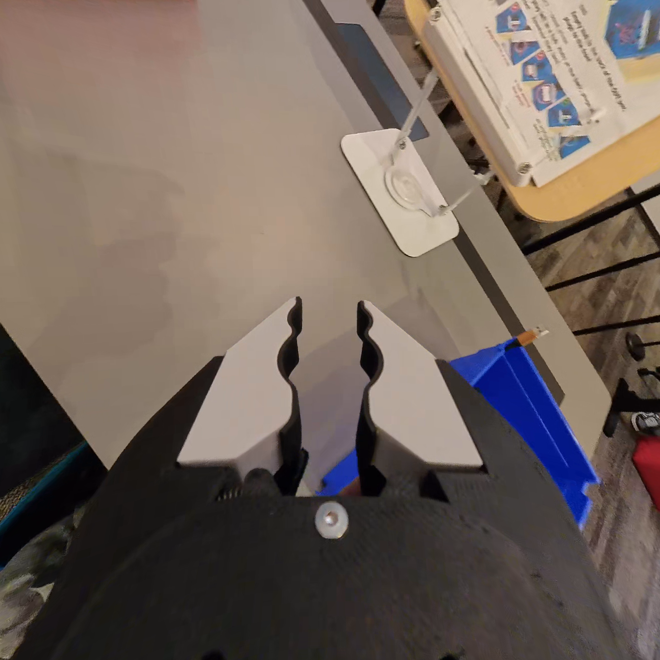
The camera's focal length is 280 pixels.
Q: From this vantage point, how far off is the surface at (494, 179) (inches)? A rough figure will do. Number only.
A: 77
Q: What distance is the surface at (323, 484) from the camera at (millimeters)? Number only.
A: 305
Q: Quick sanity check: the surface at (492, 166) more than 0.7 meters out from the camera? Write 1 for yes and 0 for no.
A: 0
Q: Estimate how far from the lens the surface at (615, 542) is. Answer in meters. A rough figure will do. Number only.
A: 1.61
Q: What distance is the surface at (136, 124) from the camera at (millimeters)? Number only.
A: 313
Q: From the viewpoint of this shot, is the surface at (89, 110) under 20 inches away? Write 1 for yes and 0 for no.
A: 1
